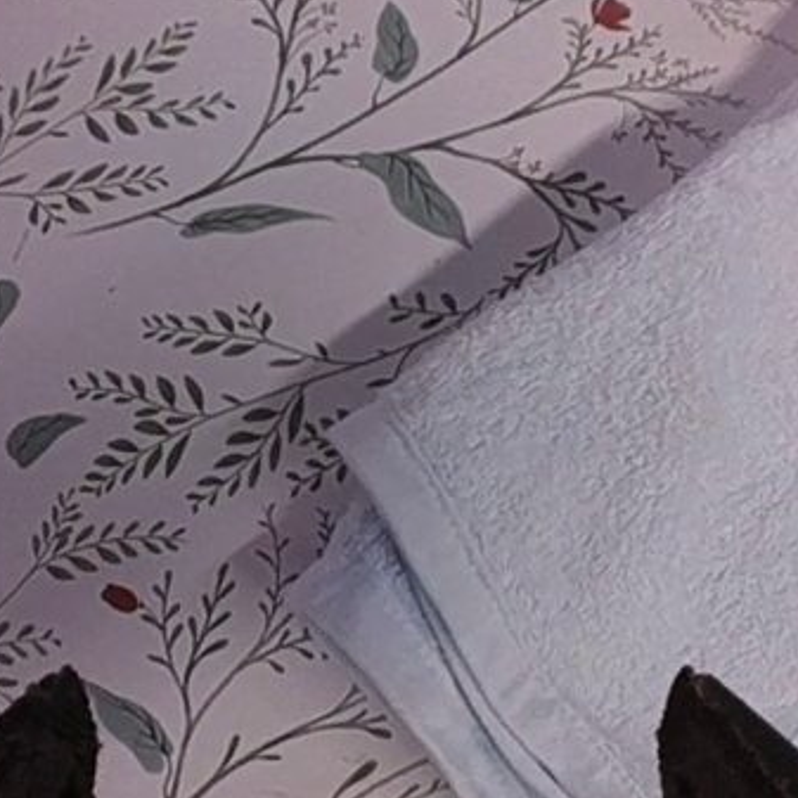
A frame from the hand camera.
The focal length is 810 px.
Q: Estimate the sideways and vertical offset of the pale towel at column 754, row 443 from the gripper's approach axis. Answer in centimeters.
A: right by 9.6 centimeters / down by 2.5 centimeters
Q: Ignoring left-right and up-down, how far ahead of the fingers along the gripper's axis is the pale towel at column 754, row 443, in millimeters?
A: about 96 millimeters
